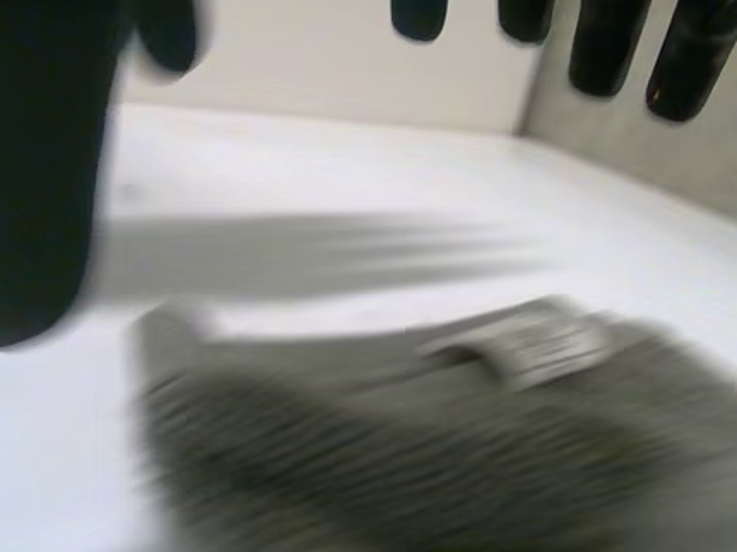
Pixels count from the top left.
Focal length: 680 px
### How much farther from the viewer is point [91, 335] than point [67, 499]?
0.067 m

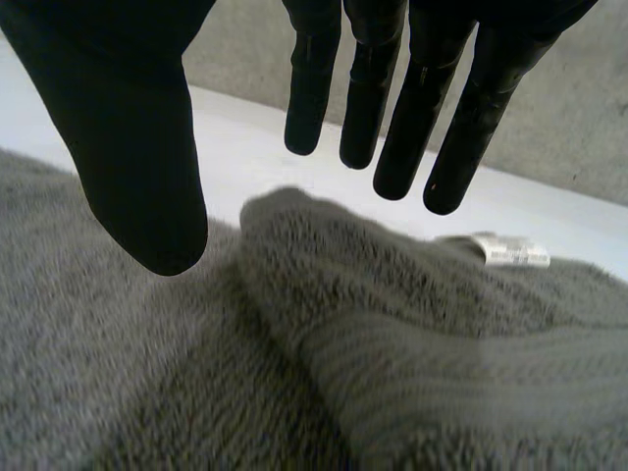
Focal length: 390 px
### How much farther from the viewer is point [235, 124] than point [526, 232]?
0.103 m

